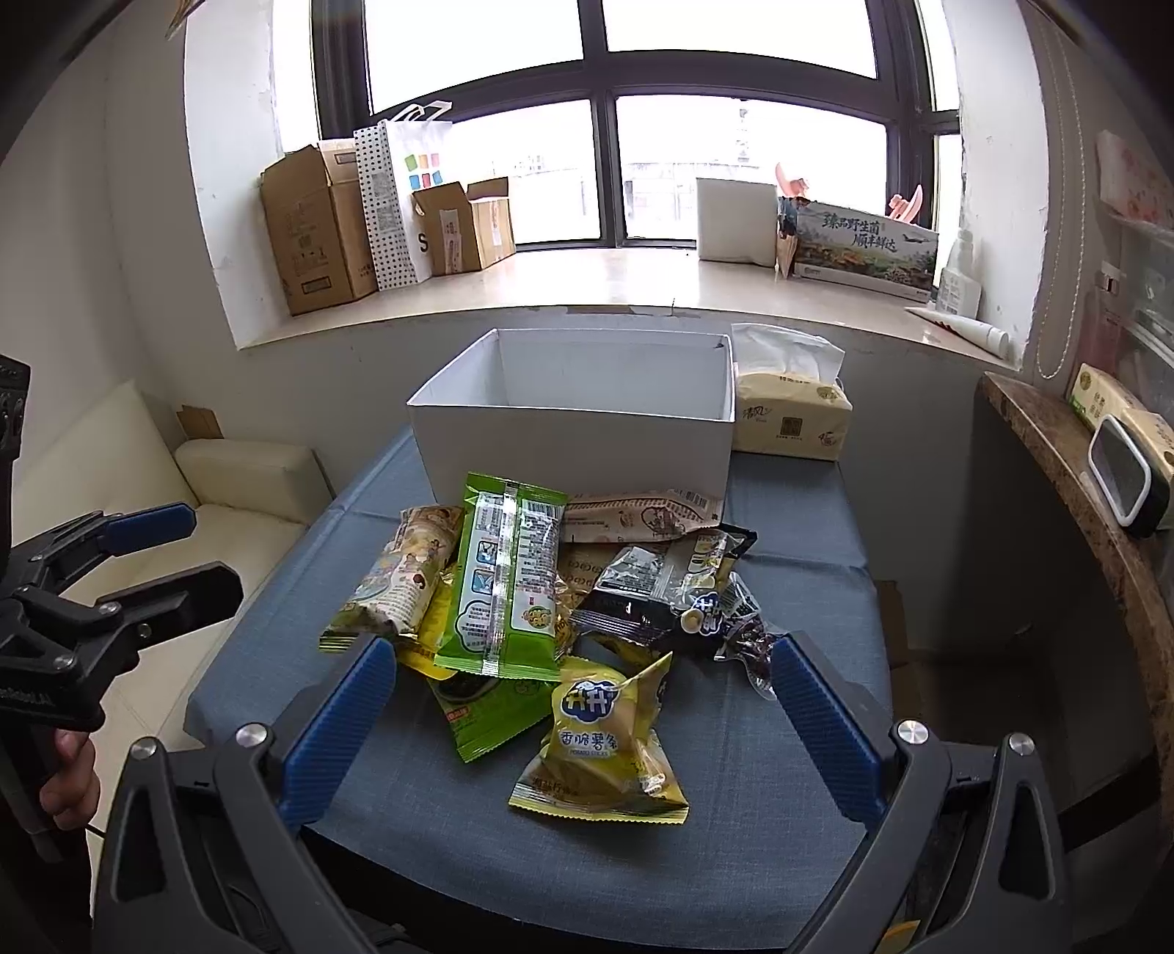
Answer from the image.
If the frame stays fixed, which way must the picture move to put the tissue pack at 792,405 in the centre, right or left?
left

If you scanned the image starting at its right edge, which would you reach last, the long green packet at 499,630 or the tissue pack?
the long green packet

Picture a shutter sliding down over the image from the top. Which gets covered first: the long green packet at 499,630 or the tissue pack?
the tissue pack

